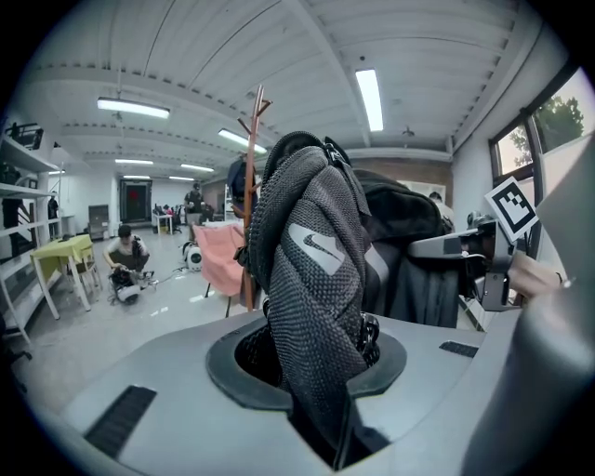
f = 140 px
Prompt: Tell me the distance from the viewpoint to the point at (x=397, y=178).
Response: 2669 mm.

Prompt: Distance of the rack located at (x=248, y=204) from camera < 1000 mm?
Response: Yes.

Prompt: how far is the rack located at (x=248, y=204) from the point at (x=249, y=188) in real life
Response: 76 mm.

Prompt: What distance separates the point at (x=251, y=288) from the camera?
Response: 698 mm.

